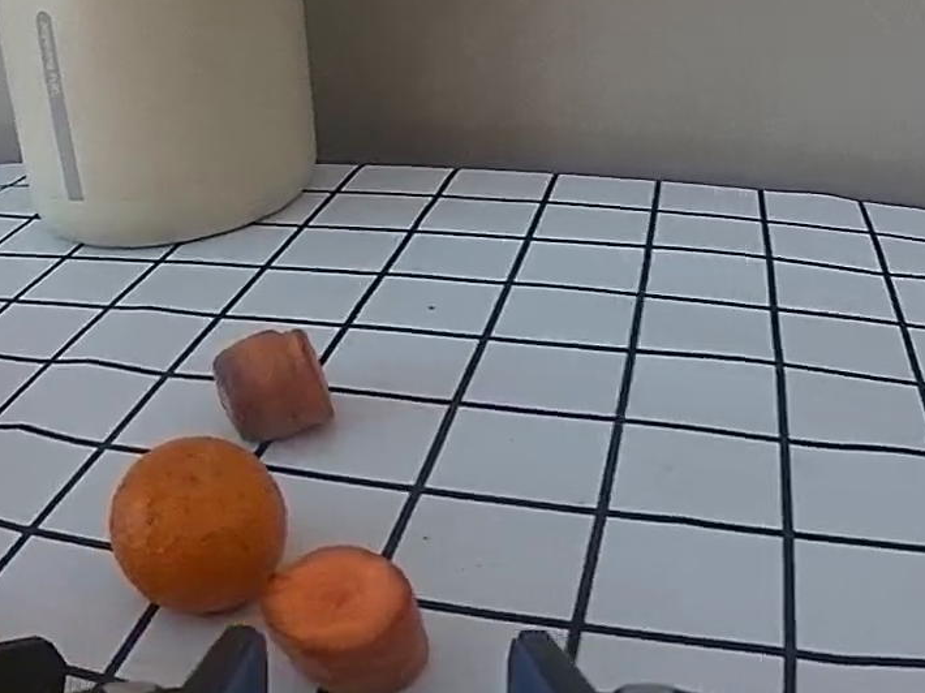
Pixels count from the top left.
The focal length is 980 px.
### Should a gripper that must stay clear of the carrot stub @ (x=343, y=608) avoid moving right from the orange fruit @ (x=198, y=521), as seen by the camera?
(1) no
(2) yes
(2) yes

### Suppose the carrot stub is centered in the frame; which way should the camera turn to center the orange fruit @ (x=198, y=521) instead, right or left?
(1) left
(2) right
(1) left

